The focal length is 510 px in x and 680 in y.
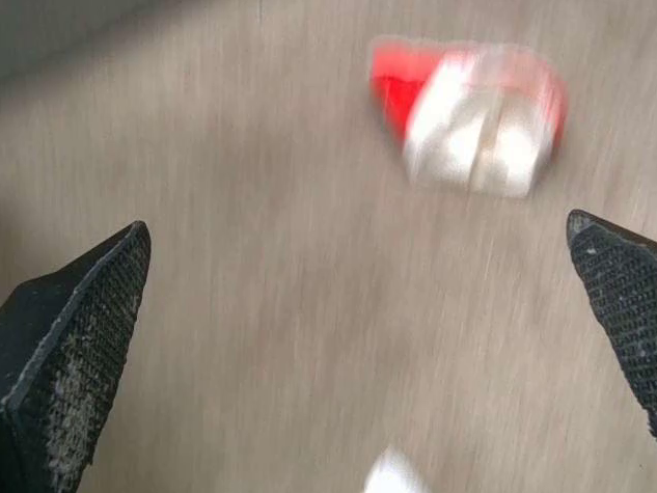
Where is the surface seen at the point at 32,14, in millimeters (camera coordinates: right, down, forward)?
(-275, -162, 453)

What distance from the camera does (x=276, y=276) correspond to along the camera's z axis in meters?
0.382

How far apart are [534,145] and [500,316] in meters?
0.117

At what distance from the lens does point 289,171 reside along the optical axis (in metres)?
0.436

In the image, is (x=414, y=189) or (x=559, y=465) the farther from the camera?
(x=414, y=189)

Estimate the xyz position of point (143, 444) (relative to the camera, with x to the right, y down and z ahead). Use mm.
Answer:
(-117, 94, 320)

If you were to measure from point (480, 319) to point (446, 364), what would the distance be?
0.129 feet

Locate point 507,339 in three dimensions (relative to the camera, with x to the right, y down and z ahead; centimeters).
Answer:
(12.5, 4.9, 35.9)

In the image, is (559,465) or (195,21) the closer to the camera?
(559,465)

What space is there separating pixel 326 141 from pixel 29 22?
28.9 centimetres

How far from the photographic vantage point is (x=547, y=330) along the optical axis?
36.4 centimetres

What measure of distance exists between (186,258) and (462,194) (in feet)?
0.748

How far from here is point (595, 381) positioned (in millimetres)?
345

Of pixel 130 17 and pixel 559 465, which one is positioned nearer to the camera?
pixel 559 465

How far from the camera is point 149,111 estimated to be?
466mm

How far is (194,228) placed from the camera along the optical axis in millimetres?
403

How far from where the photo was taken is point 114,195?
0.418 meters

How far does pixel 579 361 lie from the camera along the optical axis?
35.2 centimetres

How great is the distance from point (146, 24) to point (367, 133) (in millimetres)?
257

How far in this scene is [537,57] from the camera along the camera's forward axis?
517mm

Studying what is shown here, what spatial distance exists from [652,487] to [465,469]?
0.372 ft
